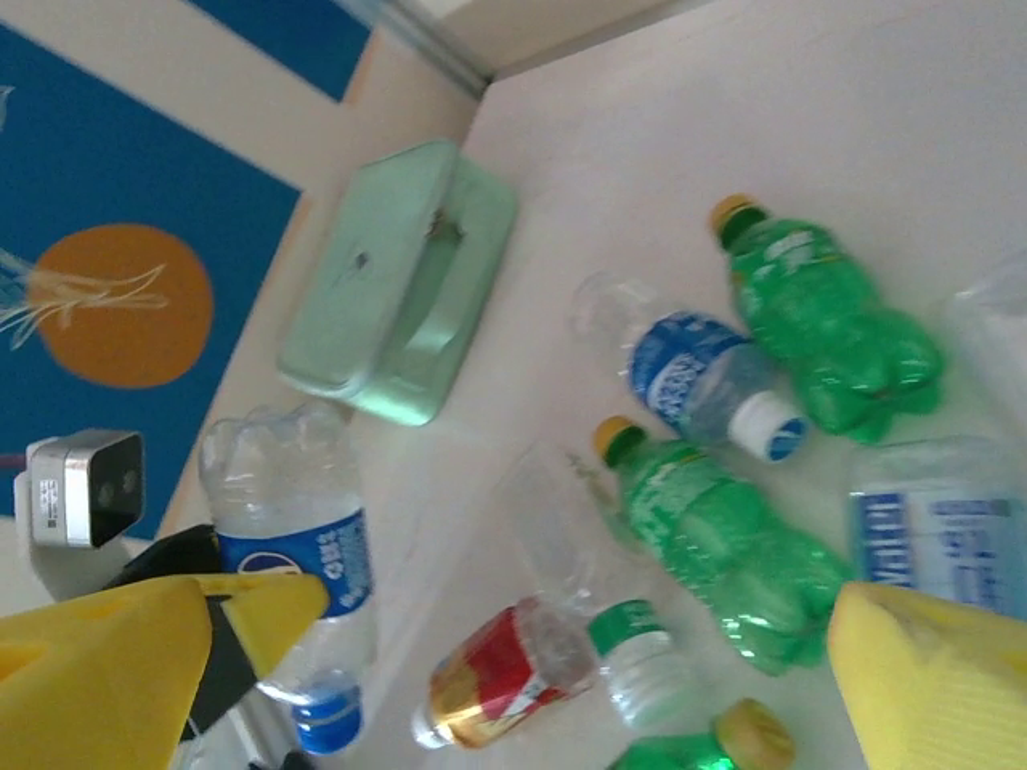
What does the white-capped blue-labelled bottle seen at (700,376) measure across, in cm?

5.9cm.

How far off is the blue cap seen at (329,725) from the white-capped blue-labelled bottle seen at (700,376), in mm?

239mm.

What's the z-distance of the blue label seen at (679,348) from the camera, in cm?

32.7cm.

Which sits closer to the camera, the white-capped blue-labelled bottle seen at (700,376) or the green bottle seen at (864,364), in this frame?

The green bottle.

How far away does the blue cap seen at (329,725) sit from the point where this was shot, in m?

0.282m.

